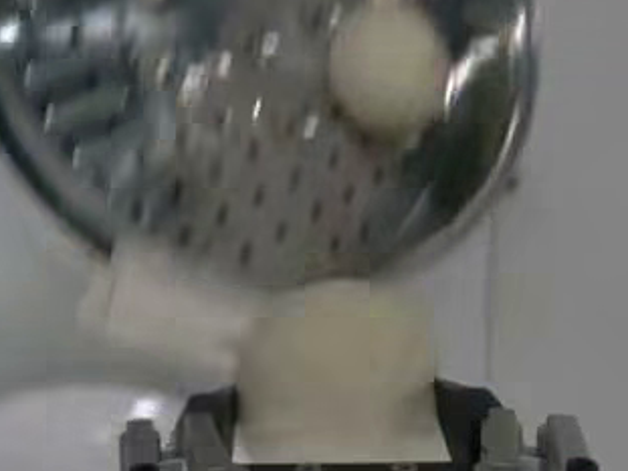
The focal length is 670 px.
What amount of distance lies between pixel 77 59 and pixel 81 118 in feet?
0.102

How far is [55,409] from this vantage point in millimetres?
421

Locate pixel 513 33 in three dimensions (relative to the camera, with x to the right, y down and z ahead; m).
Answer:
(0.114, -0.115, 0.382)

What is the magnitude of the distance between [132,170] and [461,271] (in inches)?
13.75

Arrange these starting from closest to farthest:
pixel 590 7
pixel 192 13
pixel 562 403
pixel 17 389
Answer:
1. pixel 192 13
2. pixel 17 389
3. pixel 562 403
4. pixel 590 7

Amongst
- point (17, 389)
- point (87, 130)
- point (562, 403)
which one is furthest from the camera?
point (562, 403)

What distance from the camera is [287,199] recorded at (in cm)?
37.7

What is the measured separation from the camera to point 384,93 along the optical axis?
369mm

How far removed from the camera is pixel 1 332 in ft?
1.431

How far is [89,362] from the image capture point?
456 mm

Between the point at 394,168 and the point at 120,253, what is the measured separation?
7.09 inches

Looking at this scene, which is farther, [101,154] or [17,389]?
[17,389]

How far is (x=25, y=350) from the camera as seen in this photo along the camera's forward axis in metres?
0.441

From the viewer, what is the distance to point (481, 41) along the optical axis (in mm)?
393

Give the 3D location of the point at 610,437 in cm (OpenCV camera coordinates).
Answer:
(25.5, 17.4, 56.8)

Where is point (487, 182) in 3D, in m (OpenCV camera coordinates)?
(0.091, -0.028, 0.352)

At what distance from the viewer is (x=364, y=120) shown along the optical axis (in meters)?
0.383

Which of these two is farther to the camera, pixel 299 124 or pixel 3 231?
pixel 3 231

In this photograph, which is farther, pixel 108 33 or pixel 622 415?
pixel 622 415

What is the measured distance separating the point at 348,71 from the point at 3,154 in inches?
7.27

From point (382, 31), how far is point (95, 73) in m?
0.155

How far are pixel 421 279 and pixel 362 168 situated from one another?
209 mm

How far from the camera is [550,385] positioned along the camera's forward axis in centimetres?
55.8
